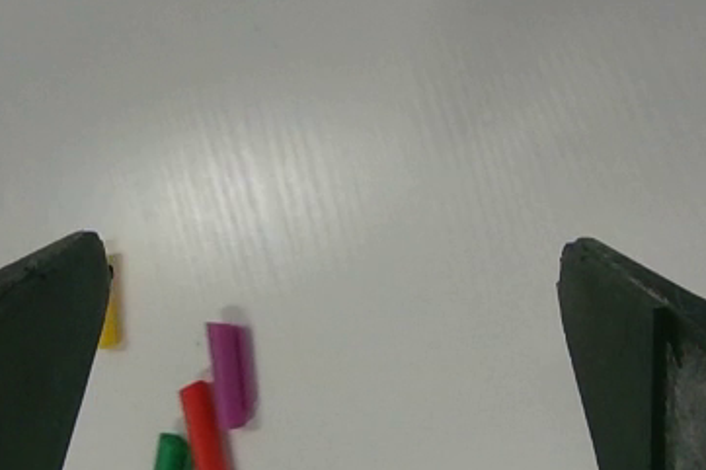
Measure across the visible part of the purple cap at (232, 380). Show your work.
Actual span ≈ 4.0 cm
Edge pixels: (226, 324), (237, 427)
Span in pixels = sqrt((237 - 226)^2 + (427 - 324)^2) = 104 px
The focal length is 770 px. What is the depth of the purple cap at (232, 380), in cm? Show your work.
Depth = focal length * actual span / span in pixels = 770 * 4.0 / 104 = 29.6 cm
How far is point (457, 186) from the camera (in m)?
0.279
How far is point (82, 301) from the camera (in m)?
0.137
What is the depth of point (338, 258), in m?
0.295
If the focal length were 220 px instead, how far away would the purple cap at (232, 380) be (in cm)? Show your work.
Depth = focal length * actual span / span in pixels = 220 * 4.0 / 104 = 8.5 cm
